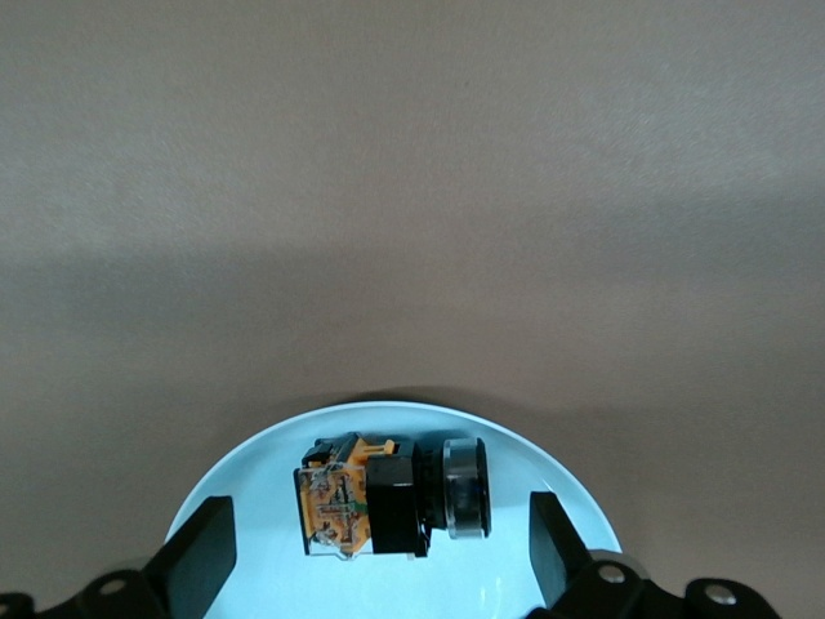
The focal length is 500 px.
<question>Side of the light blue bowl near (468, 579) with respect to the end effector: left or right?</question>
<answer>right</answer>
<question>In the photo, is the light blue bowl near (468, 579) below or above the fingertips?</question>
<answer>below</answer>
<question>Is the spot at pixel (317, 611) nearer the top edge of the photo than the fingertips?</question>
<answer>no</answer>
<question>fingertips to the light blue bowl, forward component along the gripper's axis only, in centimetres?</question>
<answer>3.8</answer>
